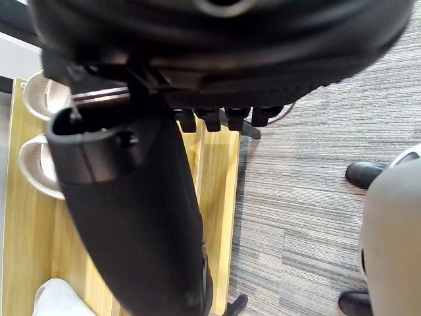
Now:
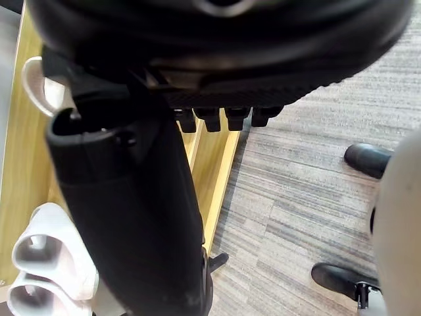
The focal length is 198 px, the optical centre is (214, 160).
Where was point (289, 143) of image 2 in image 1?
[288, 169]
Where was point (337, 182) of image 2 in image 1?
[344, 202]
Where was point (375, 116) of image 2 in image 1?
[367, 133]
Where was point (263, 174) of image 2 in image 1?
[268, 203]
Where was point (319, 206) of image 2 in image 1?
[332, 230]
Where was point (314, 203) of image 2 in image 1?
[326, 227]
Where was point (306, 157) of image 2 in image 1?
[308, 180]
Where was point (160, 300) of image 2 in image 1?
on the gripper
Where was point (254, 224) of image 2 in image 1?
[268, 257]
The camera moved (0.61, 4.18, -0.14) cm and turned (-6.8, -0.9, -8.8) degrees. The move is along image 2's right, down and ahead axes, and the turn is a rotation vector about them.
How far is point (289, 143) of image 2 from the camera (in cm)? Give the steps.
In image 1: (288, 169)
Lens distortion: small
Without the rotation = (288, 169) rotated by (6.8, 0.9, 8.8) degrees = (291, 157)
Shift in y = 157 − 143 = 14 px
Pixels from centre = 157 − 160 = -3 px
Depth = (focal length × move down − pixels from centre × move ahead) ÷ shift = (198 × 4.18 − (-3) × (-0.14)) ÷ 14 = (827.64 − 0.42) ÷ 14 = 827.22 ÷ 14 = 59.1 cm
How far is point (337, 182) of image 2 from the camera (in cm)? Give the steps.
In image 1: (344, 202)
Lens distortion: small
Without the rotation = (344, 202) rotated by (6.8, 0.9, 8.8) degrees = (339, 198)
Shift in y = 198 − 182 = 16 px
Pixels from centre = 198 − 160 = 38 px
Depth = (focal length × move down − pixels from centre × move ahead) ÷ shift = (198 × 4.18 − 38 × (-0.14)) ÷ 16 = (827.64 − (-5.32)) ÷ 16 = 832.96 ÷ 16 = 52.1 cm
